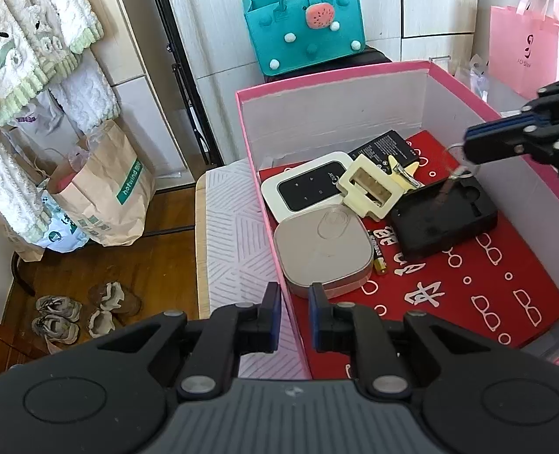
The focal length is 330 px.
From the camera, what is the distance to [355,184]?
0.937 feet

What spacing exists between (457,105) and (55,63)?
90.1cm

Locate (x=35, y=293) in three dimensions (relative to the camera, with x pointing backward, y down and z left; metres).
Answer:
(-1.147, 0.313, 1.103)

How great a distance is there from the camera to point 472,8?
2.809 ft

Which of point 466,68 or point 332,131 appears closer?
point 332,131

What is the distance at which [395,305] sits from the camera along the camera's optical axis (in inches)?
9.18

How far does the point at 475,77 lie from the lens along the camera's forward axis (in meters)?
0.997

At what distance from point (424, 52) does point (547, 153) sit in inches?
45.20

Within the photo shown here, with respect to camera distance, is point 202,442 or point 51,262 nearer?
point 202,442

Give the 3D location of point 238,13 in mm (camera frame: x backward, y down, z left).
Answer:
(-800, -621, 125)

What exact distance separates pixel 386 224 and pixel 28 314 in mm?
1471

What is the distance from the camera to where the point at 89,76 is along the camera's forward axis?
0.850m

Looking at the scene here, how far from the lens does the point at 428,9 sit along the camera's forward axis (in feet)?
2.820

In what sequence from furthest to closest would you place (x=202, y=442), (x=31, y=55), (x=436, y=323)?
(x=31, y=55), (x=436, y=323), (x=202, y=442)

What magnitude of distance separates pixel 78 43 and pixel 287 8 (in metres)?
0.592

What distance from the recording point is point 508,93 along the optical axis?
87.4 cm

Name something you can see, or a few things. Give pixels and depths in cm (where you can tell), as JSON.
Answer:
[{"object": "metal key ring", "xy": [461, 160]}, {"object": "black foam tray", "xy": [445, 215], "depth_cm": 24.9}, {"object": "pink paper bag", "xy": [524, 44], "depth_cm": 65.6}, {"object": "black battery pack", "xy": [384, 146], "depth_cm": 32.5}, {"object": "pink box", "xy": [427, 68], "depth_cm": 28.6}, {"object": "teal felt bag", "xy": [304, 27], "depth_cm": 70.3}]

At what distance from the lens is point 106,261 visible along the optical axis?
120.8 cm
